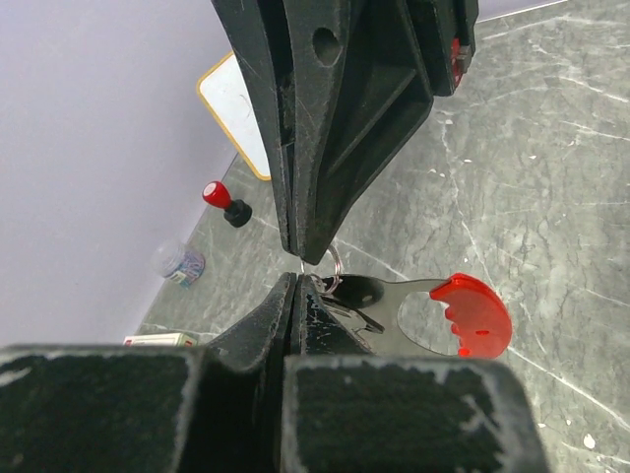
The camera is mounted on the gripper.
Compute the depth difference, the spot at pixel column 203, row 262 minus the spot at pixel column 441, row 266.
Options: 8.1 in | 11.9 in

8.1 in

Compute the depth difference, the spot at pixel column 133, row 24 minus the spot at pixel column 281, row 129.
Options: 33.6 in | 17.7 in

17.7 in

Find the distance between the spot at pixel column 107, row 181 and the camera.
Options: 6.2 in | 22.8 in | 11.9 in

22.8 in

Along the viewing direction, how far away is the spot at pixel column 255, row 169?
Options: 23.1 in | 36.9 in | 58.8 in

23.1 in

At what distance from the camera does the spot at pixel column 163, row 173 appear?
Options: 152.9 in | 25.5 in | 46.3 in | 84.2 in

25.5 in

